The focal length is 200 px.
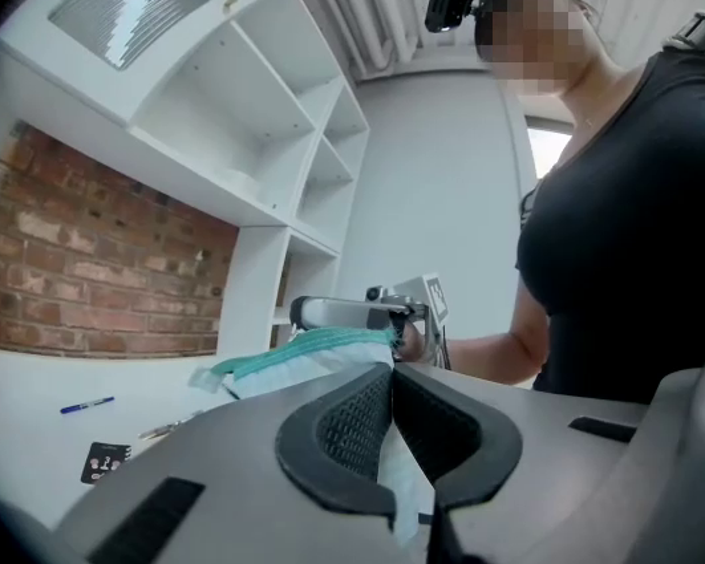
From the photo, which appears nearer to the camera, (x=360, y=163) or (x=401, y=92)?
(x=360, y=163)

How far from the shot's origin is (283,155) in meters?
0.567

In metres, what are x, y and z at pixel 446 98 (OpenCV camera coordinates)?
(0.543, -1.141, 0.865)

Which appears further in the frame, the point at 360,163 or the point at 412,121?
the point at 412,121

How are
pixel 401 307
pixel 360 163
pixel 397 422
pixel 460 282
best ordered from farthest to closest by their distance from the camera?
pixel 360 163, pixel 460 282, pixel 401 307, pixel 397 422

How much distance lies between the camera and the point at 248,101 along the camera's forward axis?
0.432m

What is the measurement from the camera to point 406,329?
0.200m

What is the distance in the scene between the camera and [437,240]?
78.1cm

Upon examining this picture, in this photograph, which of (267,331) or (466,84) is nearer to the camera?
(267,331)

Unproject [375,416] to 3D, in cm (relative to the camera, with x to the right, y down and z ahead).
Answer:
(0.9, 6.6, 8.9)

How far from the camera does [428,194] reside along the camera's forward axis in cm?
82.6

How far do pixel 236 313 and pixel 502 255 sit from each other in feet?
3.175

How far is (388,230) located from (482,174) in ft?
1.752

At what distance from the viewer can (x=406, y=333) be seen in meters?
0.200

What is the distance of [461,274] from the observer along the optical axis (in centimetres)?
72.6

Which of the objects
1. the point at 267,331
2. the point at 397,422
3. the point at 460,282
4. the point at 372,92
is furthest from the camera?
the point at 372,92

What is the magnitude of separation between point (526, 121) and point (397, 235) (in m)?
1.440

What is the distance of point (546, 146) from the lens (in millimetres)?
811

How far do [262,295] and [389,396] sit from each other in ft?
1.653

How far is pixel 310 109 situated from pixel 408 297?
0.749m

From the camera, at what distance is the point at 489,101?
752 mm

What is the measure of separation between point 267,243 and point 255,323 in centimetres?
21.9

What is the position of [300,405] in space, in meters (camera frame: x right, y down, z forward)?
(-0.020, 0.046, 0.070)
